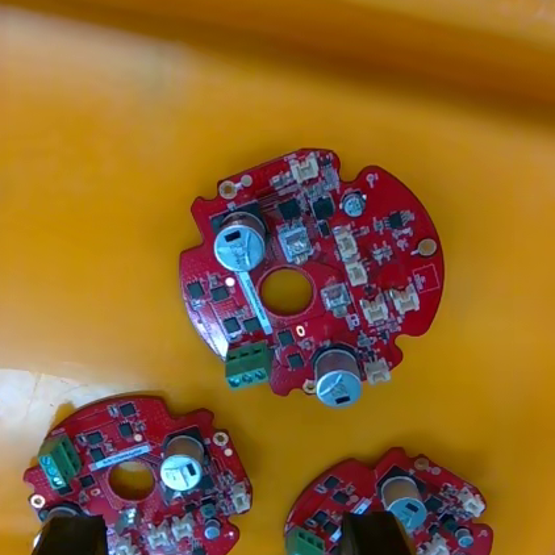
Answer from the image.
1. 5cm wide hole, the largest-looking board pass or not
[1] Yes
[2] No
2
2. From where this photo was taken, how far away is the largest-looking board?
[1] 5.2cm
[2] 7.9cm
[3] 18.1cm
[4] 11.9cm
3
